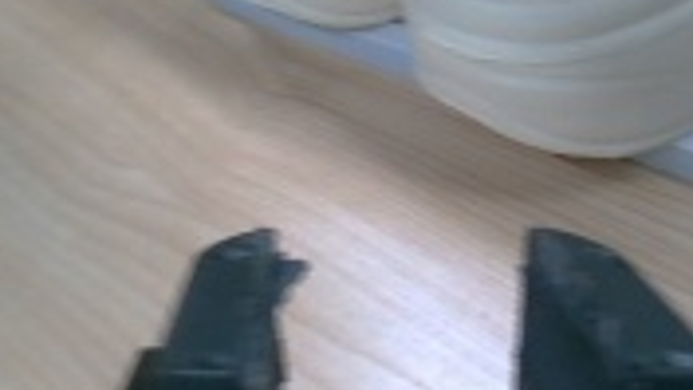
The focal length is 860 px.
From where the picture was taken, the spot at (x=442, y=376) is about 21cm away.
Comparing the spot at (x=639, y=61) and the spot at (x=565, y=289), the smaller distance from the camera belongs to the spot at (x=565, y=289).
The camera is separated from the spot at (x=565, y=37) by 19cm.
Measured from the camera, the spot at (x=624, y=37) is 19cm away.
